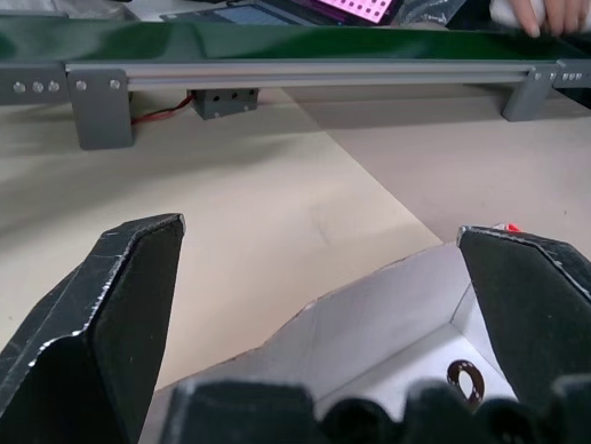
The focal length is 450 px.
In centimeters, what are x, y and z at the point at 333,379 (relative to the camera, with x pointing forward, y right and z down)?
(23.6, 2.0, 8.1)

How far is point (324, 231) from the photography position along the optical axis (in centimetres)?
33.7

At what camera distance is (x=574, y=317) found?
68mm

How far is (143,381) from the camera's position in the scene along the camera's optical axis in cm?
7.4

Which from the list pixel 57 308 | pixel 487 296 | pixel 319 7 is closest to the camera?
pixel 57 308

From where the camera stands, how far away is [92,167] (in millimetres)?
354

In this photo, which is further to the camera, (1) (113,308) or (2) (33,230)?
(2) (33,230)

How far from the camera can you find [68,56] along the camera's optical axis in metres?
0.33

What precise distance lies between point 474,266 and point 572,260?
0.03m

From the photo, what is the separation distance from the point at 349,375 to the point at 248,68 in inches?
10.31

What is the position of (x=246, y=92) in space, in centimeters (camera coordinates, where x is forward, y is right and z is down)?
(43.1, -4.7, -12.5)

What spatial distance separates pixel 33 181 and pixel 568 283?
356 mm

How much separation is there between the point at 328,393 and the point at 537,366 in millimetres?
175

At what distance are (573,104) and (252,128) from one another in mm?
450

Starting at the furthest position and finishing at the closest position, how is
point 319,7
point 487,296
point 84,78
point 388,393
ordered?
1. point 319,7
2. point 84,78
3. point 388,393
4. point 487,296

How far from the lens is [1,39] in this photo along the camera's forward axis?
33.2 centimetres

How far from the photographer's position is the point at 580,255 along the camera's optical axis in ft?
0.25

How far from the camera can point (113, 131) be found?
0.37 meters

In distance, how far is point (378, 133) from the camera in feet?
1.53

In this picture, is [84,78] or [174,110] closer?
[84,78]

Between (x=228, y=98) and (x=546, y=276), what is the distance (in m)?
0.39

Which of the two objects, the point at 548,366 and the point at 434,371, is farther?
the point at 434,371

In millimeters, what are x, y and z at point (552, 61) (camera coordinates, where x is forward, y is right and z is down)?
(521, 302, -189)
